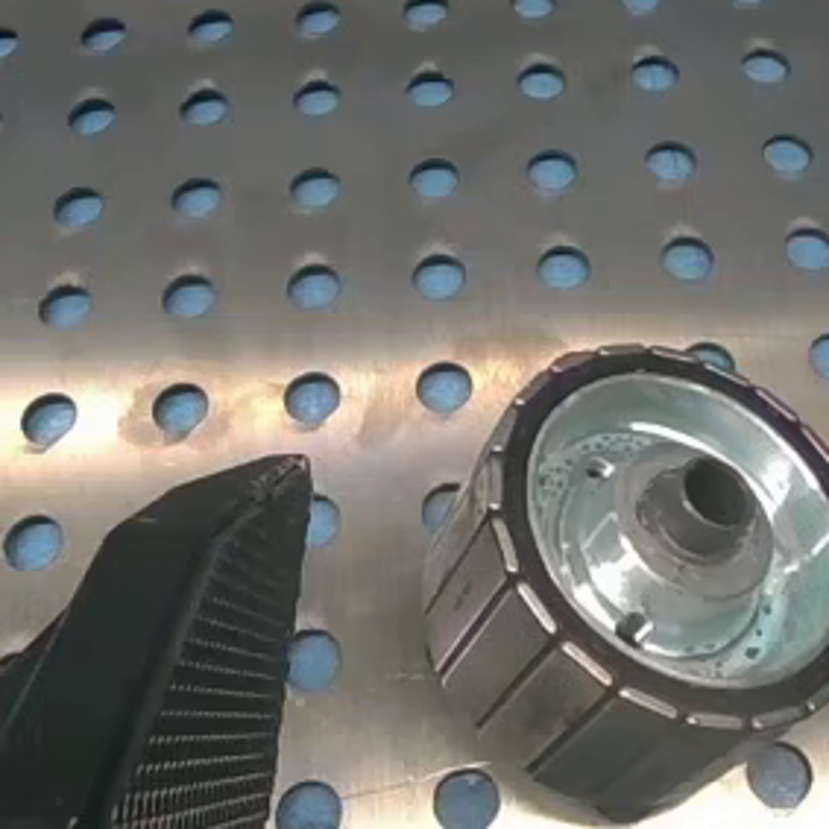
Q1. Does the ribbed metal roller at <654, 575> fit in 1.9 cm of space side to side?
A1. No

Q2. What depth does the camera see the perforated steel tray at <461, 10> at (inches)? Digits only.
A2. 7.0

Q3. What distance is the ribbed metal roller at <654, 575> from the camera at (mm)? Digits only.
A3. 100

